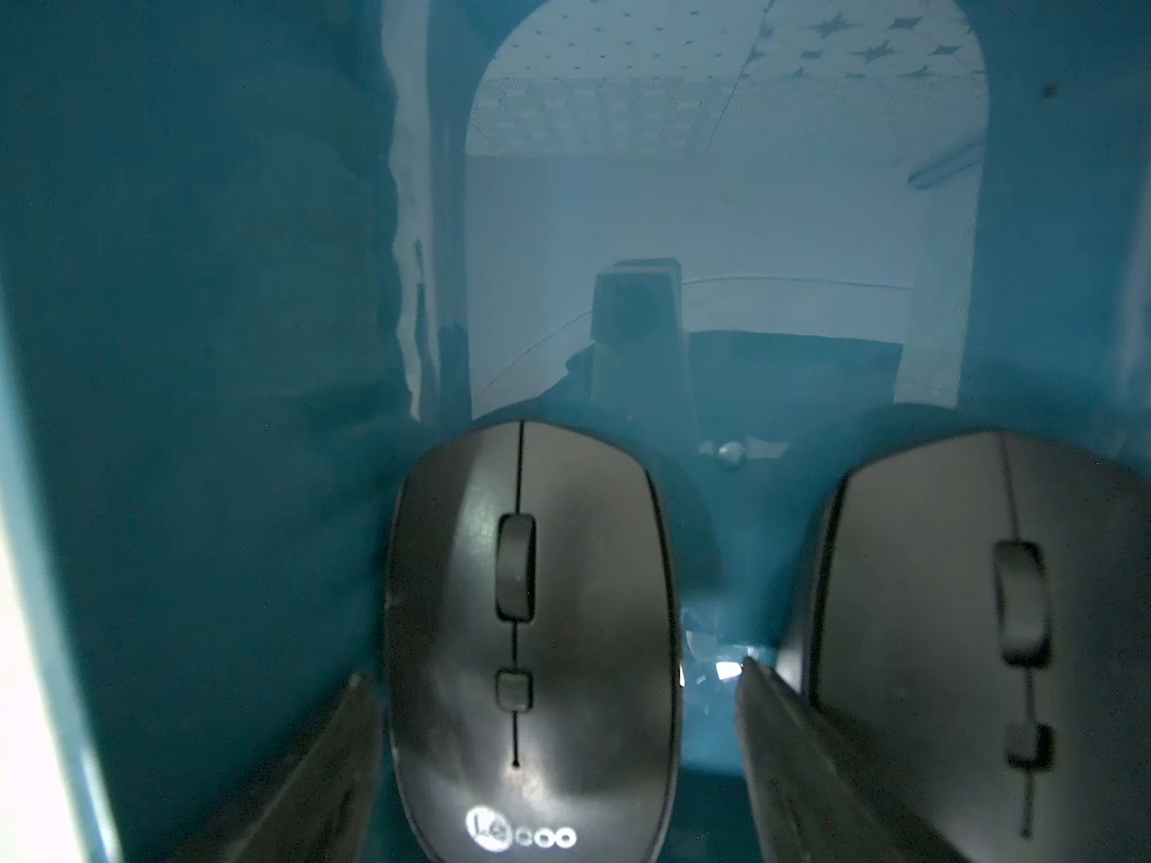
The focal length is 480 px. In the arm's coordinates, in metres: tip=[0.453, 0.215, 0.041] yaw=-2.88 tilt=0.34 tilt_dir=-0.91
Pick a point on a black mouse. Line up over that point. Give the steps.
Black mouse: pixel (530, 595)
Where the gripper would land: (557, 699)
Offset right in the image ≈ -0.004 m
Offset up in the image ≈ 0.025 m
Image right, in the arm's axes = (cos(yaw), sin(yaw)) = (cos(-2.88), sin(-2.88)) = (-0.966, -0.259)
Image up, in the arm's axes = (-sin(yaw), cos(yaw)) = (0.259, -0.966)
Move = offset right * image right + offset up * image up = -0.004 * (-0.966, -0.259) + 0.025 * (0.259, -0.966) = (0.010, -0.023) m
New position = tip + move = (0.453, 0.215) + (0.010, -0.023) = (0.463, 0.192) m
Distance to move = sqrt(0.010^2 + (-0.023)^2) = 0.025 m
Lined up already (within 0.02 m)? 0.025 >= 0.02, so no
